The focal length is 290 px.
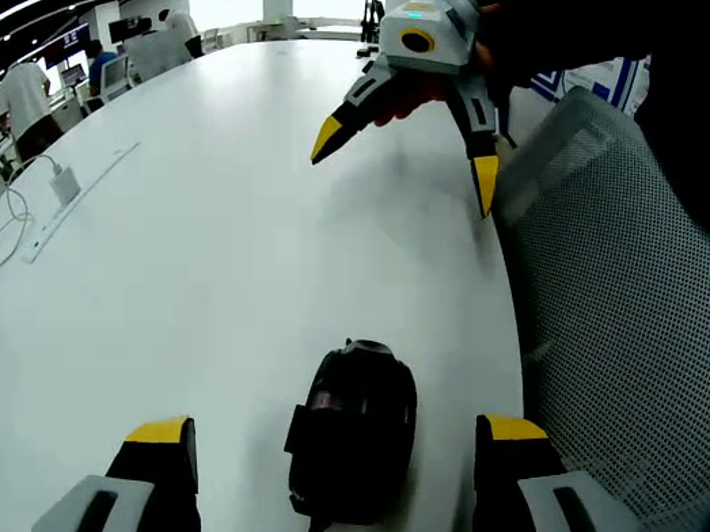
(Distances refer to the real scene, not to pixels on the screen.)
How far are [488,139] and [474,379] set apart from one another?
0.19 m

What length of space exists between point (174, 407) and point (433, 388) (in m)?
0.18

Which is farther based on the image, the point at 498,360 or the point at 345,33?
the point at 345,33

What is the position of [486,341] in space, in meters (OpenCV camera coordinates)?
(0.105, 0.059, 0.207)

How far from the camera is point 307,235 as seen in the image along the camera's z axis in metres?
0.26

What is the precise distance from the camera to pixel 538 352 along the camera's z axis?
0.21 m

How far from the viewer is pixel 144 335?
0.18 metres

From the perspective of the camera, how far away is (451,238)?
27.6 centimetres

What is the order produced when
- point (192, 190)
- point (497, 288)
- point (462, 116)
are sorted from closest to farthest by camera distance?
point (462, 116) < point (497, 288) < point (192, 190)

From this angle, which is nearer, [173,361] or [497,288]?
[173,361]

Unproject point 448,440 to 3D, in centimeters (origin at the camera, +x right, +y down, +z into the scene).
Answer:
(6.2, 11.4, 15.8)

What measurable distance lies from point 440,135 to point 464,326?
0.35m

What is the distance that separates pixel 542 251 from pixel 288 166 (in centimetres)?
30.3

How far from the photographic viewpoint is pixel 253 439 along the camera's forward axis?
0.15 m

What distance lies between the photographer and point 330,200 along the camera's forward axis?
0.970ft

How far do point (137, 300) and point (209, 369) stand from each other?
0.10m

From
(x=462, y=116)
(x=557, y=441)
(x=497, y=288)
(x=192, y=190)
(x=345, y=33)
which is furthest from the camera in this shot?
(x=345, y=33)

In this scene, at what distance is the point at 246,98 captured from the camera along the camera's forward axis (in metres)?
0.51

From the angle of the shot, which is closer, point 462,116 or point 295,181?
point 462,116

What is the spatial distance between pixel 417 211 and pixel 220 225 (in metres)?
0.20

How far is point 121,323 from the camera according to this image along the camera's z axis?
18.3 centimetres

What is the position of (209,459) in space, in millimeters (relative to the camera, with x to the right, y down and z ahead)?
(-91, 121, 135)

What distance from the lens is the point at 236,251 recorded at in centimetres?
24.2
